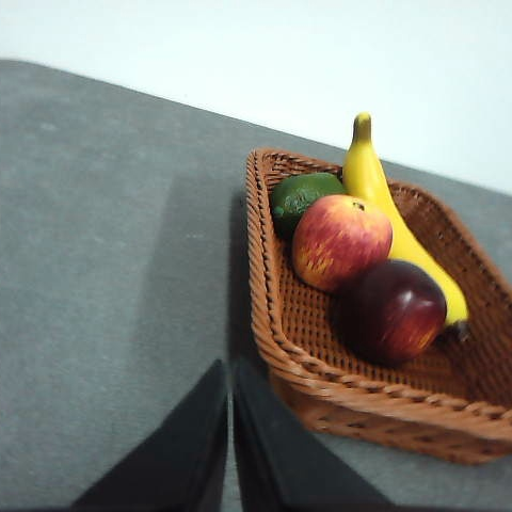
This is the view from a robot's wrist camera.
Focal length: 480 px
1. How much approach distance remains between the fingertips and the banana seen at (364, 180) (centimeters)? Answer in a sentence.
Looking down the gripper's axis, the fingertips are behind the banana seen at (364, 180) by 30.7 cm.
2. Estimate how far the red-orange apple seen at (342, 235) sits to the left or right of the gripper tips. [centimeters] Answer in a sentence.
To line the gripper up with the red-orange apple seen at (342, 235), it needs to move 7.6 cm right.
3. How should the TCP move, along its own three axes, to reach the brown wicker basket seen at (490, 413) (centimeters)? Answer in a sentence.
The fingertips will meet the brown wicker basket seen at (490, 413) after a gripper-frame move of 12.0 cm right, 7.7 cm down and 8.2 cm forward.
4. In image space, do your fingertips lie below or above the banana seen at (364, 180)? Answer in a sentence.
In the shot, the fingertips are below the banana seen at (364, 180).
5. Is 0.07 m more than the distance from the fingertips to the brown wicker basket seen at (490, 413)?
no
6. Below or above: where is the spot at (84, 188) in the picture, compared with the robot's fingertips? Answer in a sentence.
The spot at (84, 188) appears above the robot's fingertips in the picture.
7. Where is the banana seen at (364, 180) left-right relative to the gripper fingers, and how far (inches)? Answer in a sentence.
The off-center distance of the banana seen at (364, 180) from the gripper centerline is 4.5 in right.
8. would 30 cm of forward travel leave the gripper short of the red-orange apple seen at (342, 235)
no
